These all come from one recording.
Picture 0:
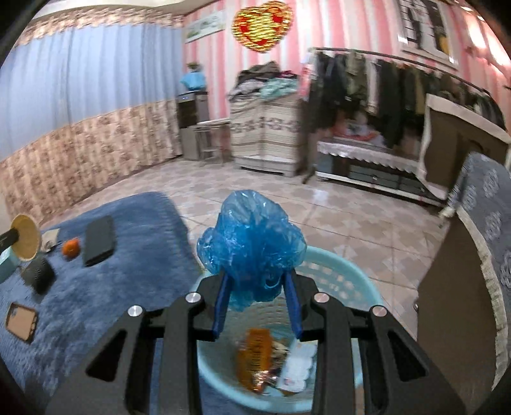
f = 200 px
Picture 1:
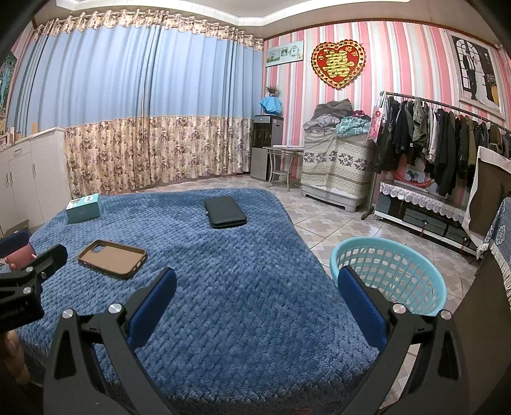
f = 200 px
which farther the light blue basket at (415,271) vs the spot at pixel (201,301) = the light blue basket at (415,271)
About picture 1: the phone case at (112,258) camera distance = 0.27 metres
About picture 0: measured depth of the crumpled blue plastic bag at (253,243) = 0.10 metres
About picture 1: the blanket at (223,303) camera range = 0.23 metres
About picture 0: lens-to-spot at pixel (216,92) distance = 2.41 metres
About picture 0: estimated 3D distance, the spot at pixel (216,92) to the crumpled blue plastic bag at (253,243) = 2.92 metres
